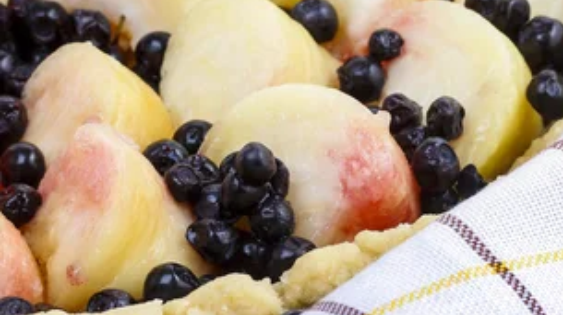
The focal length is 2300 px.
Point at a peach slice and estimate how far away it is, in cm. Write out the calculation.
Pixel: (325, 159)
Edges: (240, 102), (416, 218)
Span in pixels = sqrt((416 - 240)**2 + (218 - 102)**2) = 211 px
Real span ~ 4.2 cm
Distance from the camera = focal length * real span / span in pixels = 2300 * 4.2 / 211 = 45.8 cm
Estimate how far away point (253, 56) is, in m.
0.479
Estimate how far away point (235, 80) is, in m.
0.478
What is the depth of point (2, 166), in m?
0.464
